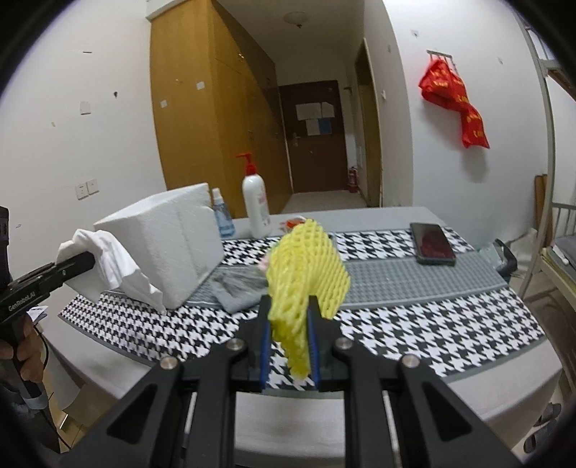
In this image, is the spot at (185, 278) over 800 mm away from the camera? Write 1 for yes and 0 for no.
0

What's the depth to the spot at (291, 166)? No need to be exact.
3859 mm

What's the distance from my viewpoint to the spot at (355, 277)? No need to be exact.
332 mm

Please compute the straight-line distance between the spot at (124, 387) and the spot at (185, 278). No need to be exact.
201 mm

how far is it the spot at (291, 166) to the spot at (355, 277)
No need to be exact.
3827 mm

